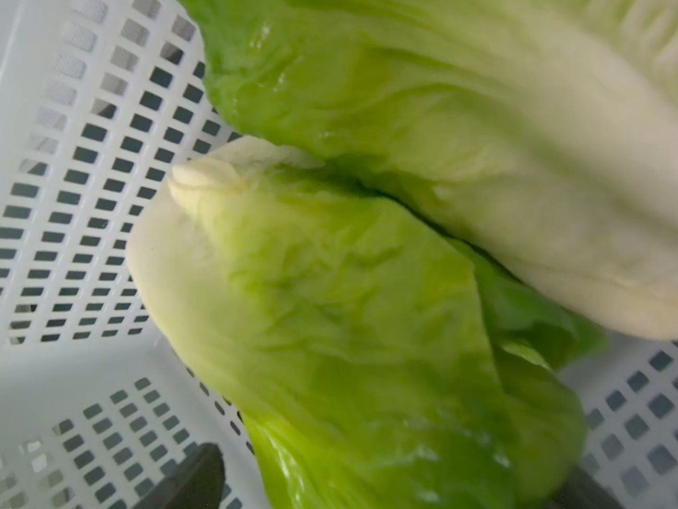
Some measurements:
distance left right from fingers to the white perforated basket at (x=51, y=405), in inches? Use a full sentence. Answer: For the fingers to line up with the white perforated basket at (x=51, y=405), the hand should shift 7 in left.
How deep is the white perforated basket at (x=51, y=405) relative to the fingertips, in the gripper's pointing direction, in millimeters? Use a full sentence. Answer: Moving straight along its axis, the tool tip reaches the level of the white perforated basket at (x=51, y=405) after 77 mm.
